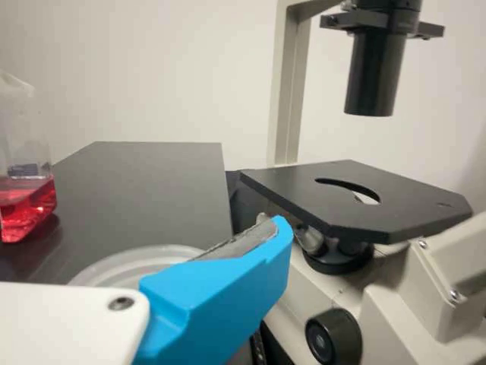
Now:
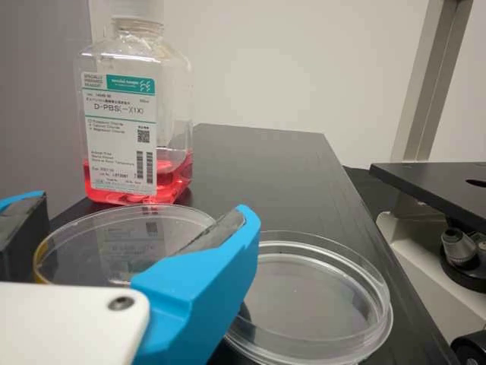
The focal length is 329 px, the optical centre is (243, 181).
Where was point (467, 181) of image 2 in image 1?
[316, 180]
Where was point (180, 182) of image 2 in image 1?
[40, 209]
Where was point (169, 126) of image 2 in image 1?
[9, 156]
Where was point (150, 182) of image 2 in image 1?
out of view
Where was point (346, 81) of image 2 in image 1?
[250, 89]
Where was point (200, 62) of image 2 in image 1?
[103, 76]
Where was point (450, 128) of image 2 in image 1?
[344, 127]
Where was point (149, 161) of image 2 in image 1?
out of view
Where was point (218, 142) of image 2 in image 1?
[107, 160]
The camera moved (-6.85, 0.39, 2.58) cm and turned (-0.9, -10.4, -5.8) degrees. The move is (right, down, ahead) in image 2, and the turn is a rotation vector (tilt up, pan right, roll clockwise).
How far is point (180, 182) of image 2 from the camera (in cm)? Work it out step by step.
Same point in image 1: (40, 209)
Lens distortion: small
With the camera's turn undone = (40, 209) rotated by (0.9, 10.4, 5.8) degrees = (114, 186)
Disparity in x = 114 − 180 = -66 px
Pixels from centre = 114 − 243 = -129 px
Depth = (focal length × move right − pixels from centre × move ahead) ÷ disparity = (329 × (-6.85) − (-129) × 2.58) ÷ (-66) = (-2253.65 − (-332.82)) ÷ (-66) = -1920.83 ÷ (-66) = 29.1 cm
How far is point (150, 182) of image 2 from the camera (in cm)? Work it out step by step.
Same point in image 1: out of view, so can't triangulate
Depth ≈ 25.8 cm
